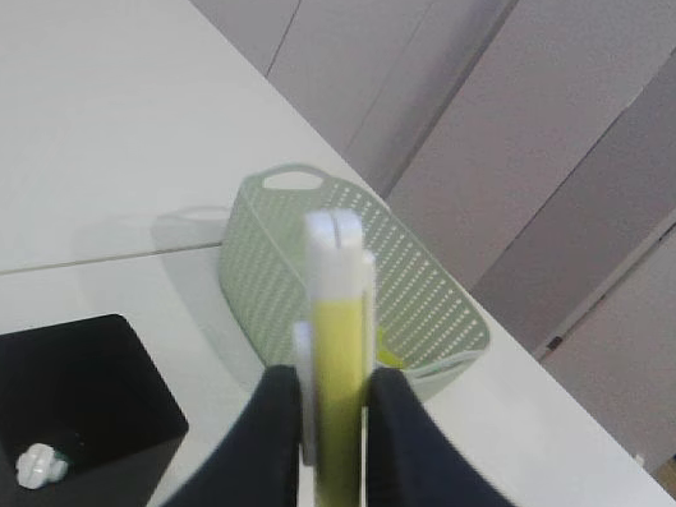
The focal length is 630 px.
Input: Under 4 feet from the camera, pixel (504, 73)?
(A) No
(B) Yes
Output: (A) No
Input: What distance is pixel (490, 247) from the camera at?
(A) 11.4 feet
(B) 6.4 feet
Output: (B) 6.4 feet
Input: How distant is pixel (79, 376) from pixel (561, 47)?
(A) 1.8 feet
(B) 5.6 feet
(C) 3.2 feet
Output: (B) 5.6 feet
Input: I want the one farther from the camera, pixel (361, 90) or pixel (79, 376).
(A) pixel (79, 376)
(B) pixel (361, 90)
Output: (B) pixel (361, 90)
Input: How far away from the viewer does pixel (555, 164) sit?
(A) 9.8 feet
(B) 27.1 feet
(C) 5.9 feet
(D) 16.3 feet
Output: (C) 5.9 feet
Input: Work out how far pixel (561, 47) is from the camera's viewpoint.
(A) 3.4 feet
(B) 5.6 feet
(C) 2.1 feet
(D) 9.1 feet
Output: (B) 5.6 feet
